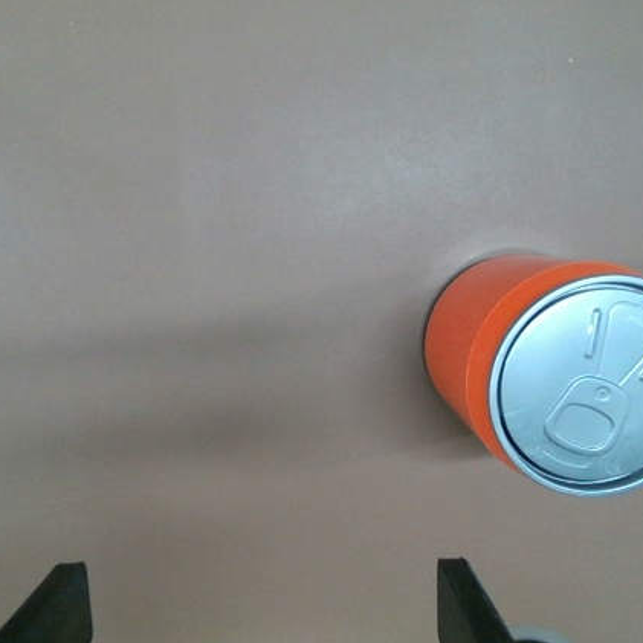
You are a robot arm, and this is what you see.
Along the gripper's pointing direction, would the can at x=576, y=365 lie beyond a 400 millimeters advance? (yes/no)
No.

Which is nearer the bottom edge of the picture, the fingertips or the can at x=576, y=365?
The fingertips.

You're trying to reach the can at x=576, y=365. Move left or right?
right

